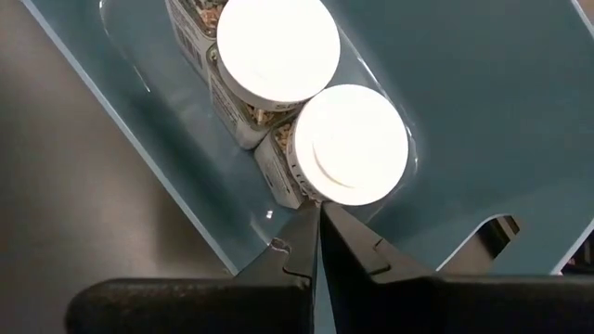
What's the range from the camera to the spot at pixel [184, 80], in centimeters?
I'd estimate 20.2 cm.

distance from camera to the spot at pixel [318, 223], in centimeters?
Roughly 8.7 cm from the viewpoint.

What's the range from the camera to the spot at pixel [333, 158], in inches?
Around 4.2 in.

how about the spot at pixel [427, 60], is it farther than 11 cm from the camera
Yes

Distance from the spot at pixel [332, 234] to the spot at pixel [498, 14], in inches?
approx 5.9 in

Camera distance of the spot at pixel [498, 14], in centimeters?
15.1 cm, roughly.

